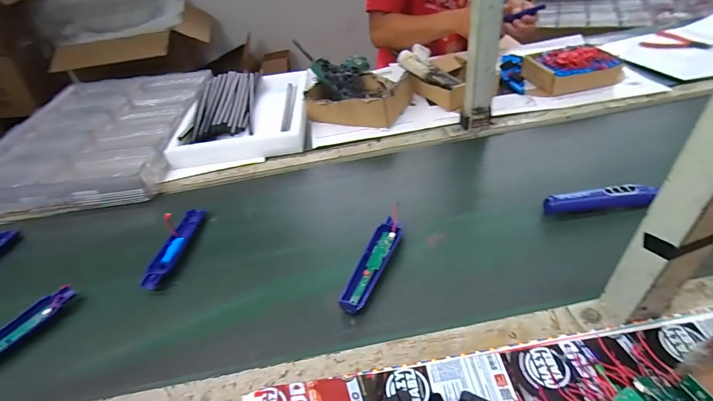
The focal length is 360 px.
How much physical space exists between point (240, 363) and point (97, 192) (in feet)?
1.404

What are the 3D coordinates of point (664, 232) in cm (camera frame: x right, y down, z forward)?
(28.1, 2.9, 32.7)

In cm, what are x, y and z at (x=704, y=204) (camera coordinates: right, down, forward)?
(27.7, 0.3, 28.5)

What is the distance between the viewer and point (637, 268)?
36.4cm

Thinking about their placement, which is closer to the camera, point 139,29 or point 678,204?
point 678,204

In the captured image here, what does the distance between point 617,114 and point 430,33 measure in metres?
0.532

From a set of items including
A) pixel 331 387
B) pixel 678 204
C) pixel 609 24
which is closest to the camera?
pixel 678 204

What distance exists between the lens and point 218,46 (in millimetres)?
2088

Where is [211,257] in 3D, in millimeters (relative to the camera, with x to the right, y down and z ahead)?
(-242, 95, 601)

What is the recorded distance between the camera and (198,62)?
79.29 inches

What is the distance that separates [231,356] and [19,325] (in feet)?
0.952

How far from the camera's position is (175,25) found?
178.6 centimetres

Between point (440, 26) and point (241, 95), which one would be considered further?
point (440, 26)

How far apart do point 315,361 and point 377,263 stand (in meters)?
0.160

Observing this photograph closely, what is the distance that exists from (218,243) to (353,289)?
26.9 cm

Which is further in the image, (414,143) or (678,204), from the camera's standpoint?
(414,143)

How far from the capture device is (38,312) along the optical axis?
507 mm

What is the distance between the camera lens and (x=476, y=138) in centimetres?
76.7

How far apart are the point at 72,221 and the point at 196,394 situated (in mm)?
480

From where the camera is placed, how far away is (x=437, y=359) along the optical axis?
391 millimetres

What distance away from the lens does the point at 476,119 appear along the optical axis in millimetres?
726

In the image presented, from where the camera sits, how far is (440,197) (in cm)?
78.8

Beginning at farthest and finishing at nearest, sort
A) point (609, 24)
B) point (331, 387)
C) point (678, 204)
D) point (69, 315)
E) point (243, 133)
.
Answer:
point (609, 24) → point (243, 133) → point (69, 315) → point (331, 387) → point (678, 204)
